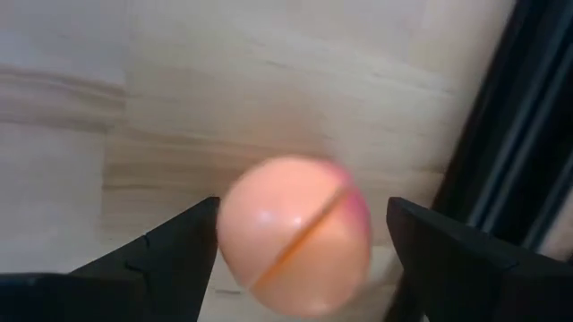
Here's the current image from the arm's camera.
Current distance from fingertips to the peach ball? Use centimetres. No need to be exact.
-> 2cm
